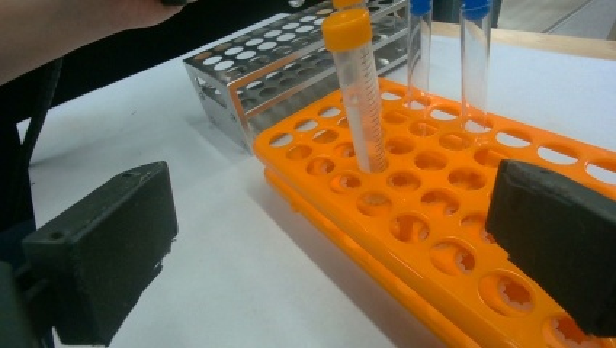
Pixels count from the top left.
For this image, determine the depth of point <204, 197>. Give it in inches. Round it.
10 inches
How far away from the viewer does point <266, 303> sit, in inches? Round it.
7 inches
Which of the two, point <320, 196> or point <424, 100>, is further from the camera?
point <424, 100>
whether point <225, 81> is farther from the viewer than point <337, 32>
yes
Estimate how far point <337, 32> lies from point <424, 100> in the physical scene. Give it in inches. Round it.
5 inches
Any idea how far point <204, 197> is from point <225, 81>, in inches? Round it.
4 inches
I want to know how far point <426, 90> is from the camera. Give it in inches. Round it.
9 inches
